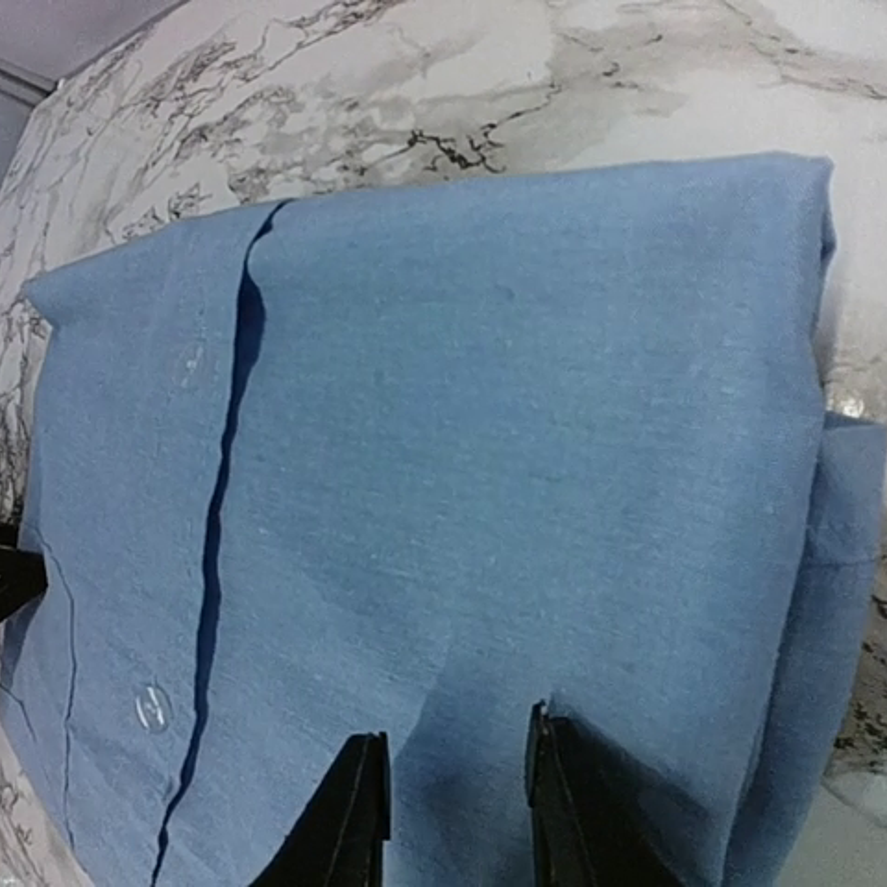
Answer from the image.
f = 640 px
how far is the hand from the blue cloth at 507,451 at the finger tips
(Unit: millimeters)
52

